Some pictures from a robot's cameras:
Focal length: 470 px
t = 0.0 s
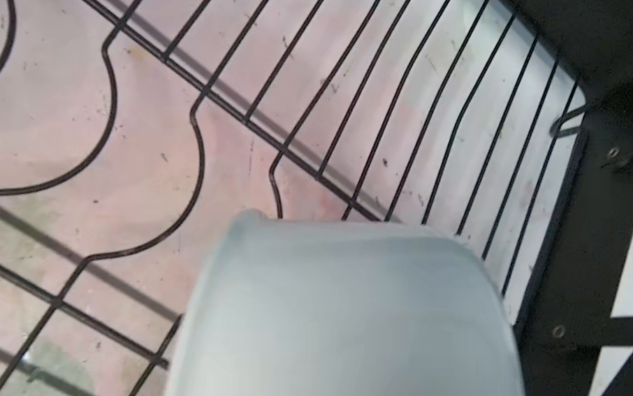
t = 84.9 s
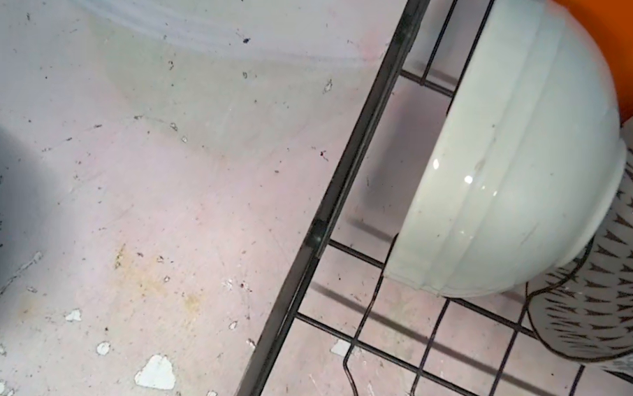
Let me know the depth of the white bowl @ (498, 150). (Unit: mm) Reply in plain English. Seen from the camera, the white bowl @ (498, 150) lies at a depth of 151 millimeters.
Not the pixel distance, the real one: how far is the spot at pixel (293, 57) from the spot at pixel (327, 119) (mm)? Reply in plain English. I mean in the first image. distance from the spot at pixel (293, 57) to the spot at pixel (327, 119) is roughly 30 millimeters
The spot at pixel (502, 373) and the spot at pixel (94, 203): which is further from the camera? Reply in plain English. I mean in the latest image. Comparing how far the spot at pixel (502, 373) and the spot at pixel (94, 203) are from the camera, the farther is the spot at pixel (94, 203).
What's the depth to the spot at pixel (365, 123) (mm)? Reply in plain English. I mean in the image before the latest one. Seen from the camera, the spot at pixel (365, 123) lies at a depth of 233 millimeters.
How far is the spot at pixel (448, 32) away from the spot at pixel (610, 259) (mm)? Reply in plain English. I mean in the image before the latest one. The Euclidean distance from the spot at pixel (448, 32) to the spot at pixel (610, 259) measures 142 millimeters.
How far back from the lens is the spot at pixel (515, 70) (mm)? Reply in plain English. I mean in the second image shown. The spot at pixel (515, 70) lies at roughly 152 millimeters from the camera.
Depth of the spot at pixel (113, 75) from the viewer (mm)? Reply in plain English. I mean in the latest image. The spot at pixel (113, 75) has a depth from the camera of 292 millimeters.
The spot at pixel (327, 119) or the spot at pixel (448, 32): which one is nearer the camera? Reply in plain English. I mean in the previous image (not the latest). For the spot at pixel (327, 119) versus the spot at pixel (448, 32), closer to the camera is the spot at pixel (327, 119).
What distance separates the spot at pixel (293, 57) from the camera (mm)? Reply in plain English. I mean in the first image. The depth at the spot at pixel (293, 57) is 226 millimeters.
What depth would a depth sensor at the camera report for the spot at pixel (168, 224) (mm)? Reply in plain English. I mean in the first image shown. Relative to the camera, the spot at pixel (168, 224) sits at a depth of 187 millimeters.
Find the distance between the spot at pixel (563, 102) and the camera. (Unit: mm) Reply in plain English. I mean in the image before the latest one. Along the camera's viewing axis, the spot at pixel (563, 102) is 303 millimeters out.
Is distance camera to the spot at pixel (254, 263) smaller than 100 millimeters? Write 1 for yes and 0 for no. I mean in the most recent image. 0
